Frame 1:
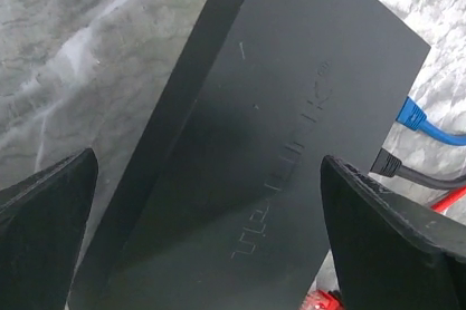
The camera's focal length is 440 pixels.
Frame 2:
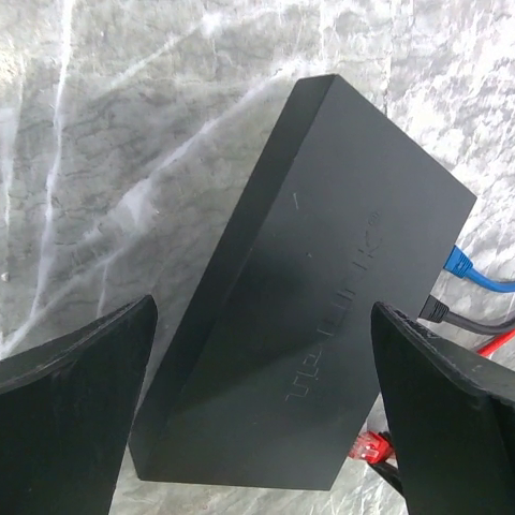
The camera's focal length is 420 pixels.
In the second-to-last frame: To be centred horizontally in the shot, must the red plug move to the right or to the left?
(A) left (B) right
(A) left
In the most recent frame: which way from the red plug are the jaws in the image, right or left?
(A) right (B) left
(B) left
